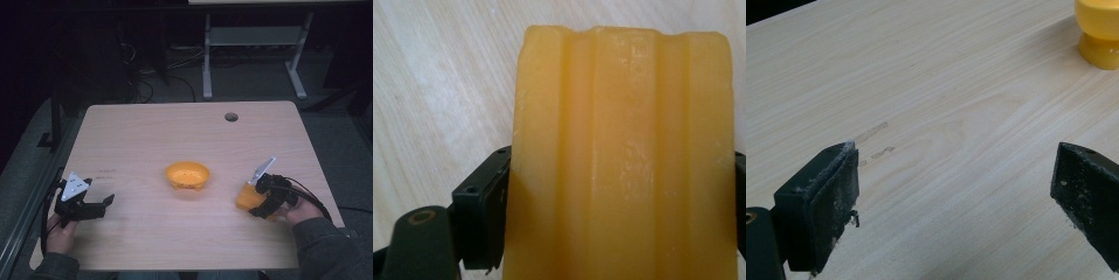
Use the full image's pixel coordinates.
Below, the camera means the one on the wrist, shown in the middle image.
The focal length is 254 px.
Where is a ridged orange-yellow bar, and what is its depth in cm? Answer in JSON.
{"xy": [622, 117], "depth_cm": 7.5}
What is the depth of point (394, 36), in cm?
12.0
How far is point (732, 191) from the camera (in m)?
0.075
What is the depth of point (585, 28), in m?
0.122
